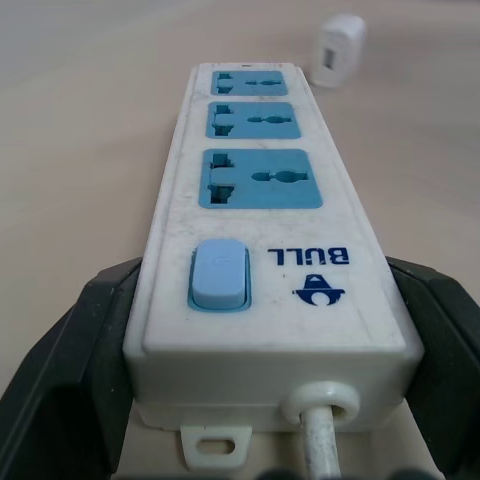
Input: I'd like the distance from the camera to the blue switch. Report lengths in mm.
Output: around 79mm
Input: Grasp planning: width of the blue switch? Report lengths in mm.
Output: around 11mm
